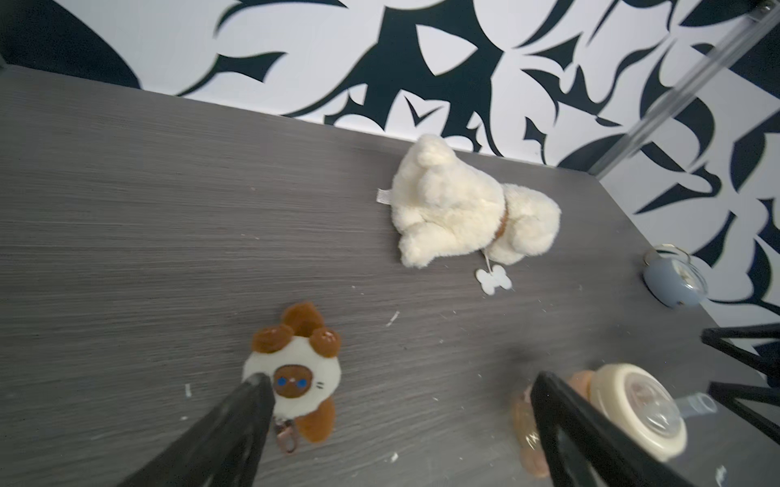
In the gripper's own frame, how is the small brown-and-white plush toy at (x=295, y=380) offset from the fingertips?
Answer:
Left 3.1 inches, down 4.0 inches and forward 3.0 inches
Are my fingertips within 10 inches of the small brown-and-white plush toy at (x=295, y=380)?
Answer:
Yes
